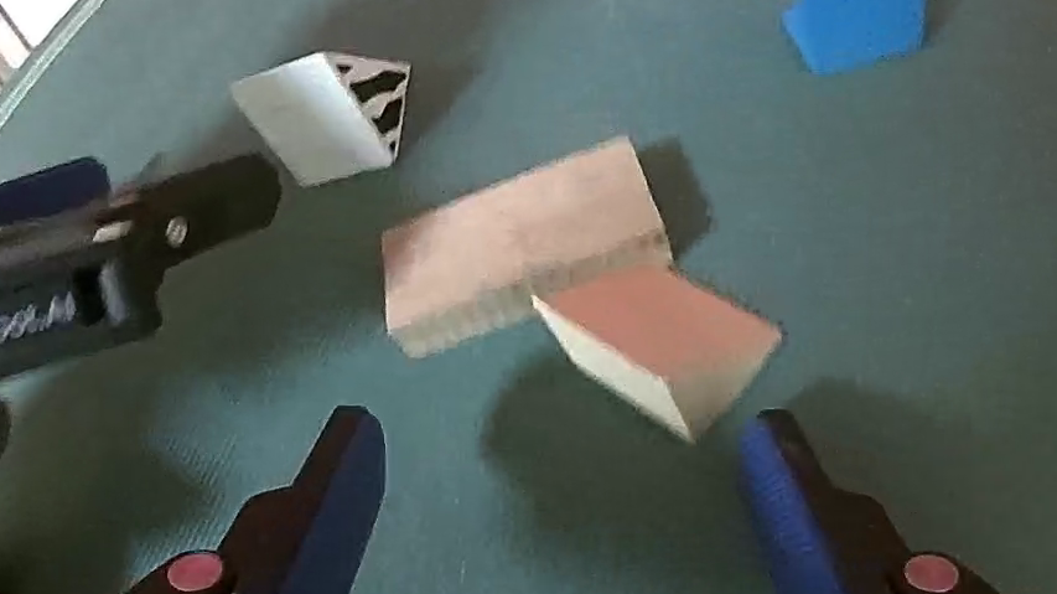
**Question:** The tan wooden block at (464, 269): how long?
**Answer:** About 5.8 centimeters.

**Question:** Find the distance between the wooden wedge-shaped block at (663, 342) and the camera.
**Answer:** About 12.5 centimeters.

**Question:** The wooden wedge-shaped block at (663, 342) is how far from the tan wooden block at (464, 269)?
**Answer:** About 4.8 centimeters.

